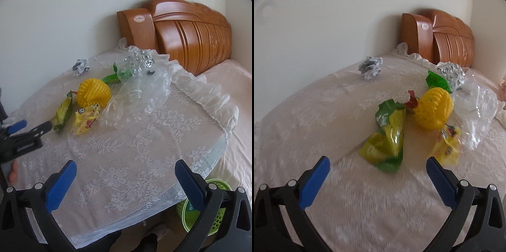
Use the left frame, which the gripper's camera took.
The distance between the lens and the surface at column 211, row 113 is 22.0 cm.
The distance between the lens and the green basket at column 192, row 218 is 46.0 cm.
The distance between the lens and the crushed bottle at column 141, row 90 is 23.7 cm.
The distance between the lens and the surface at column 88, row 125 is 24.0 cm.
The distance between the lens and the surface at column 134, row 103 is 24.3 cm.
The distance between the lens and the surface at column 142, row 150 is 21.2 cm.
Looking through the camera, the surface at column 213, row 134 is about 19.9 cm away.
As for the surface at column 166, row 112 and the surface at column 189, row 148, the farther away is the surface at column 166, row 112.
